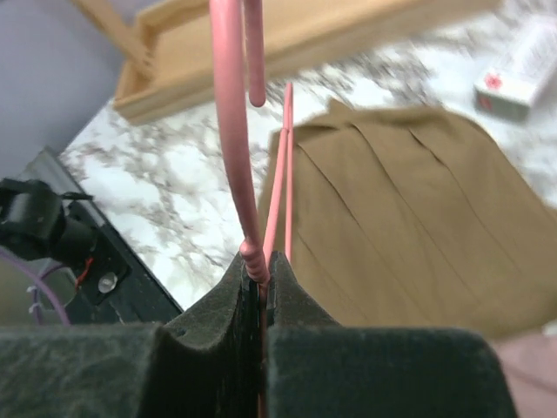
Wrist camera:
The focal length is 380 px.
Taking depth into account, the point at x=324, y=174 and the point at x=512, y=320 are 20.7 centimetres apart.
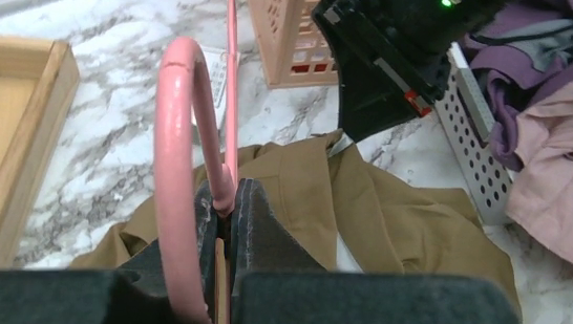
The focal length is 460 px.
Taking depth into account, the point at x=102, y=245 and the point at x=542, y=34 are 47.2 centimetres apart.
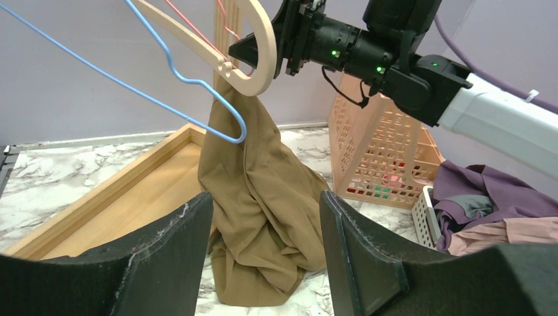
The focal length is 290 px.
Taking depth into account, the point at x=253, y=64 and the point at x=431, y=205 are 49.7 centimetres apart.
